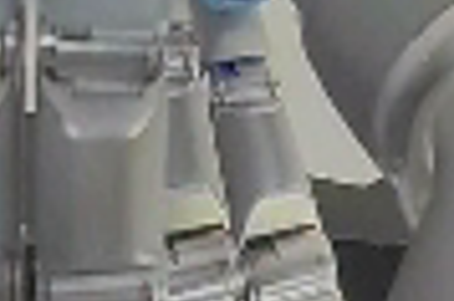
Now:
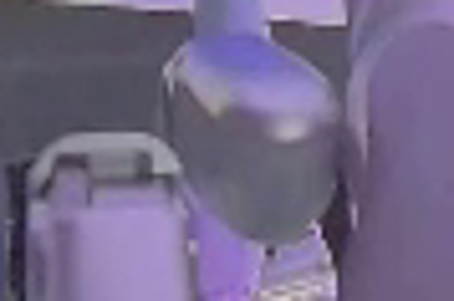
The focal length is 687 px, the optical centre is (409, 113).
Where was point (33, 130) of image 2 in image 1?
out of view
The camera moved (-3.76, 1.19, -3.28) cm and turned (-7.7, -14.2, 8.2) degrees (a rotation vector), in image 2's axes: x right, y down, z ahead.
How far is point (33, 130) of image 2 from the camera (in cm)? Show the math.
Match in image 1: out of view, so can't triangulate
Depth ≈ 20.4 cm
